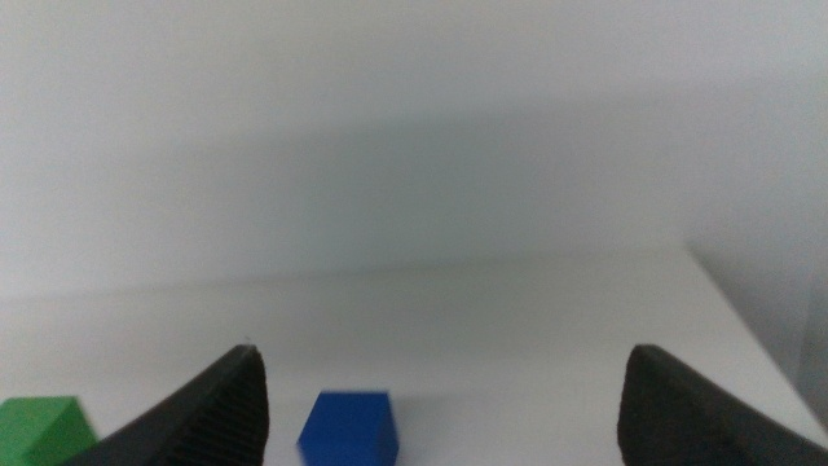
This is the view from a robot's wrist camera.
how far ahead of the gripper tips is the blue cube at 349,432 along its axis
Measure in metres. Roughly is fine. 0.20 metres
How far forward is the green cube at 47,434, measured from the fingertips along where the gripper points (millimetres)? 170 millimetres
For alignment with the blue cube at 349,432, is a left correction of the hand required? yes
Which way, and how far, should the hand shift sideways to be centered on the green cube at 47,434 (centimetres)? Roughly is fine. 21 centimetres to the left
